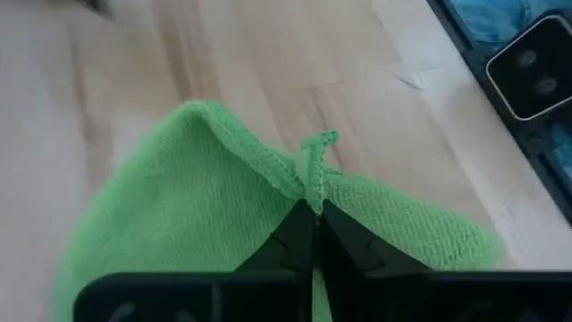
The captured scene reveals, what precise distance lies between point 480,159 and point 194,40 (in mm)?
182

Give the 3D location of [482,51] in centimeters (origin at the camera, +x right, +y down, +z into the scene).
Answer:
(13.4, -7.8, 19.7)

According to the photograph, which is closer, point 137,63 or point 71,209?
point 71,209

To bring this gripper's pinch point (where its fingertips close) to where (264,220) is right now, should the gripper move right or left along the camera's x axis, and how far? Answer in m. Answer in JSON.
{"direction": "left", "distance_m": 0.021}

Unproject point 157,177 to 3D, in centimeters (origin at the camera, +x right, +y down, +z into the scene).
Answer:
(-5.8, 0.6, 12.8)

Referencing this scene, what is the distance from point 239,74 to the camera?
167mm

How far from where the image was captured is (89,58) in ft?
0.516

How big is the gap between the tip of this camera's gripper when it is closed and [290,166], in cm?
2.3

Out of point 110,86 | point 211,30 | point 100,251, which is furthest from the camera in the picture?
point 211,30

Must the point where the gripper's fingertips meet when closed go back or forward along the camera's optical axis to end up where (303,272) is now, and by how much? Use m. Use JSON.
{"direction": "back", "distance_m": 0.053}

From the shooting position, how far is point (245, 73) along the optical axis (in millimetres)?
167

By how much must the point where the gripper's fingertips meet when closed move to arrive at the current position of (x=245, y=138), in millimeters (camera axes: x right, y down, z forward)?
(-28, -30, 13)

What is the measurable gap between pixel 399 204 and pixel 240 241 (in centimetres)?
7.1

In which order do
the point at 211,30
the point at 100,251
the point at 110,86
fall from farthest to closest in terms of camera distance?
the point at 211,30, the point at 110,86, the point at 100,251

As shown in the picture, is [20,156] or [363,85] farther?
[363,85]

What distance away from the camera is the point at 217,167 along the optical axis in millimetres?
130

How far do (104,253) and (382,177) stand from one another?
13.7cm

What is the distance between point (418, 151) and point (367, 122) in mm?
33

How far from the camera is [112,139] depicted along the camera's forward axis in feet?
0.471

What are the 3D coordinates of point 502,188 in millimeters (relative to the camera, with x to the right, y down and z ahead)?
(122, 14, 163)

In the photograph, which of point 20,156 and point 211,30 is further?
point 211,30

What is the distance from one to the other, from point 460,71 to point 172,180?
0.623 ft

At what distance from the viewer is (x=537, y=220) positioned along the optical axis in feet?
0.521

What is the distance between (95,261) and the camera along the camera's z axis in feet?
0.396

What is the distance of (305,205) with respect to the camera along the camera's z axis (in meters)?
0.100

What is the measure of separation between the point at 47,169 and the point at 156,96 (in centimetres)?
6.1

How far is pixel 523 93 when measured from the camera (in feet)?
0.528
